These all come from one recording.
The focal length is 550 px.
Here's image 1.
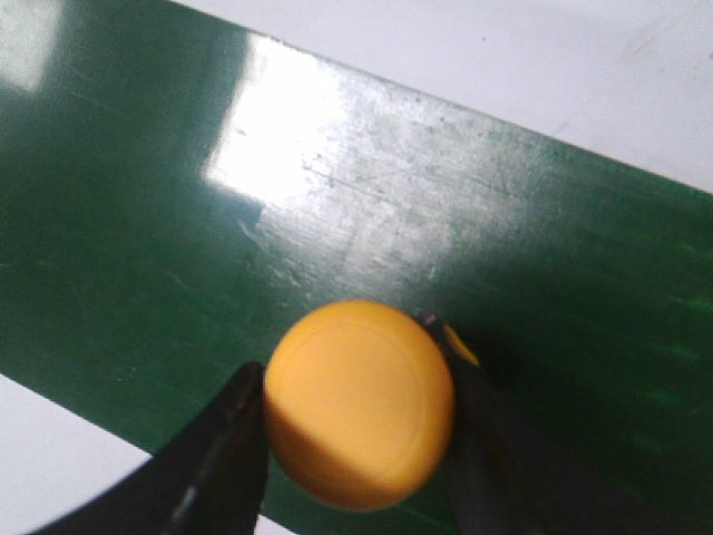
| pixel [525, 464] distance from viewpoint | 7.6 cm |
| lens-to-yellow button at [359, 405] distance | 9.4 cm |
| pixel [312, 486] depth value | 9.3 cm |
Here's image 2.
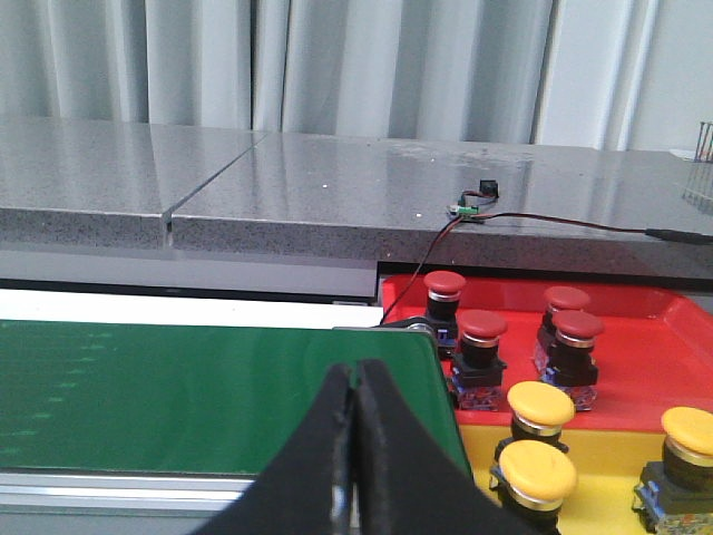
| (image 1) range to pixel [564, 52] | 23.9 cm |
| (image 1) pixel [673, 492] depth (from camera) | 16.1 cm |
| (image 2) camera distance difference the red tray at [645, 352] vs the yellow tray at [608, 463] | 15.6 cm |
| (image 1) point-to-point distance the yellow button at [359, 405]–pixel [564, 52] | 20.5 cm |
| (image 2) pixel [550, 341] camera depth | 46.8 cm |
